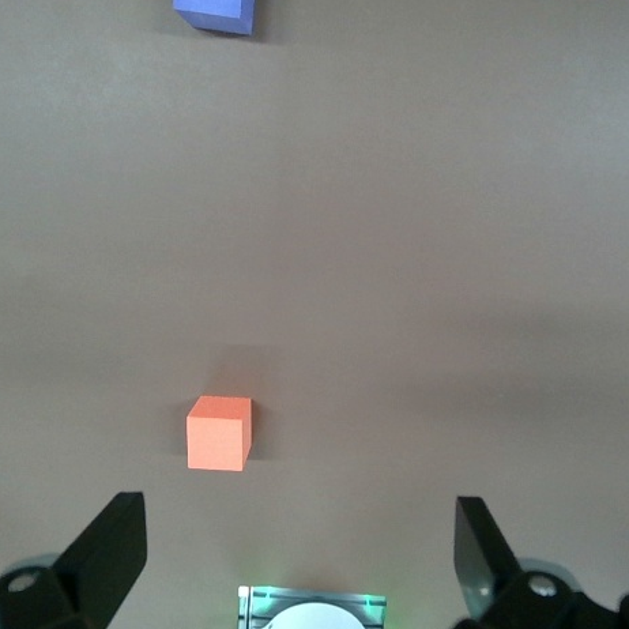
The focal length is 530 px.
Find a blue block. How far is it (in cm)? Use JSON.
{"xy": [222, 8], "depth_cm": 46.6}
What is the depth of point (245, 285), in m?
0.59
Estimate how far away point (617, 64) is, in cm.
53.1
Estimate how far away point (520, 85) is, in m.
0.54
